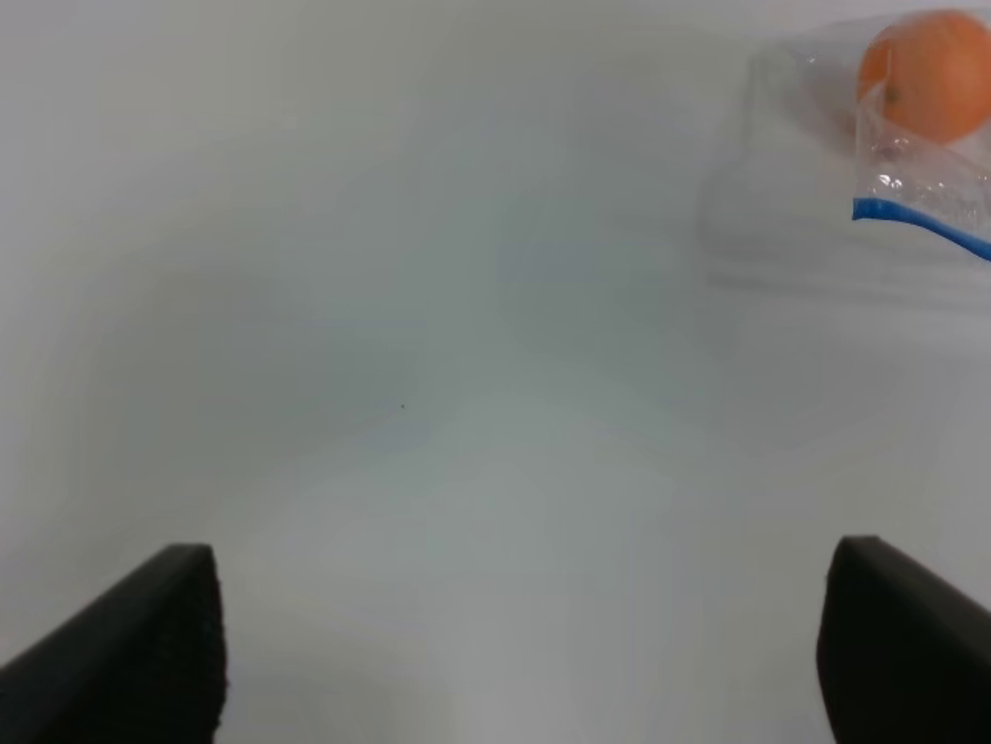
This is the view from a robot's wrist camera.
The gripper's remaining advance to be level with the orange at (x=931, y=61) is 14.5in.
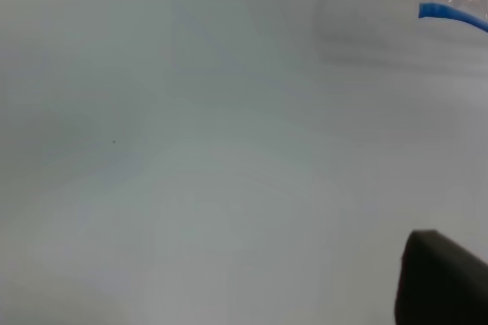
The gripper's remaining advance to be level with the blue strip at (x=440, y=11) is 13.9in.
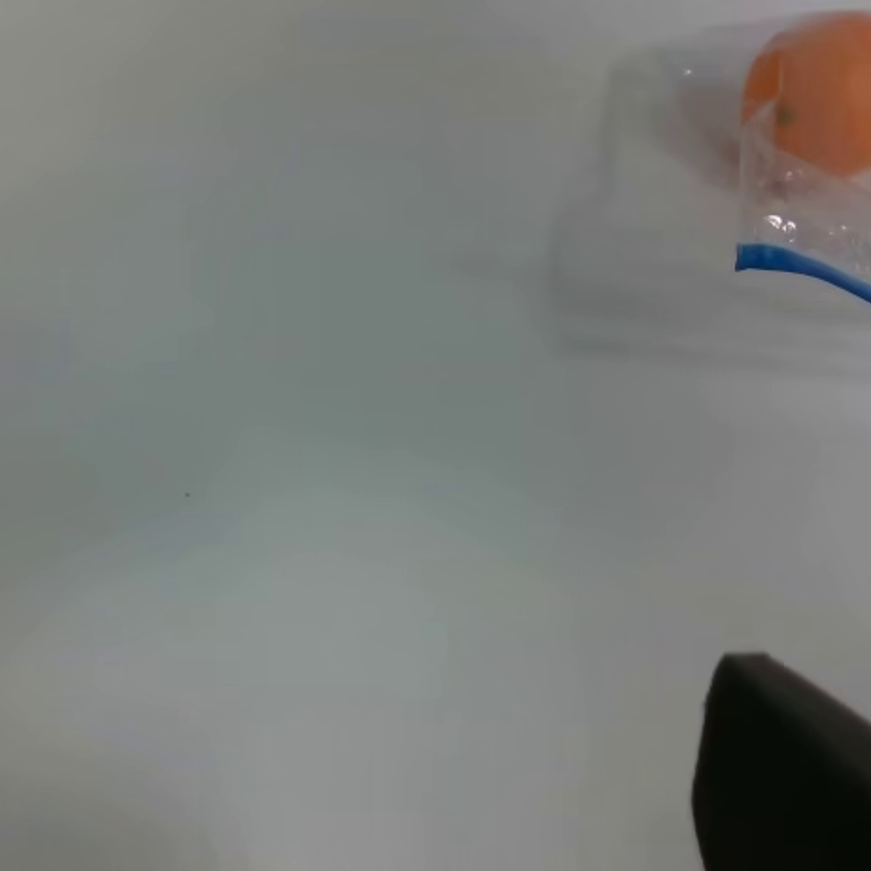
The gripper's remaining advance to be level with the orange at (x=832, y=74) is 14.3in.
